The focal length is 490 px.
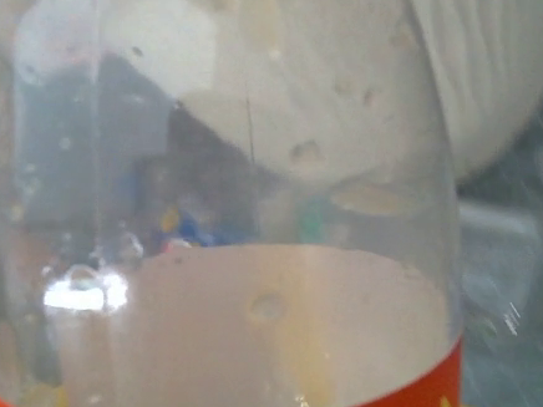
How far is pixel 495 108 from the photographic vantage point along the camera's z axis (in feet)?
0.853

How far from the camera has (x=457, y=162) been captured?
0.282 meters

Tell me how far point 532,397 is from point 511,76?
159 mm

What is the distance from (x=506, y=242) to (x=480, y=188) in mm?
38

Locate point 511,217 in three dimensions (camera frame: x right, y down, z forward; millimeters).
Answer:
(137, 8, 287)

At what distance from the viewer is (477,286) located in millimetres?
276

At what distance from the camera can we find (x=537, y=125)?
305 millimetres

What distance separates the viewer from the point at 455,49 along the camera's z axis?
0.214 m

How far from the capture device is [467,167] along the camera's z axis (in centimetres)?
28.9

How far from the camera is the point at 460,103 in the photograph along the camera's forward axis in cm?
24.3

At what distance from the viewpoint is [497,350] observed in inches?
10.12

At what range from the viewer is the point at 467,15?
204mm

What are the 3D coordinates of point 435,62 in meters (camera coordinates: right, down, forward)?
(0.070, -0.060, 0.215)

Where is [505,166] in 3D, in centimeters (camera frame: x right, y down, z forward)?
(14.1, -2.2, 30.3)
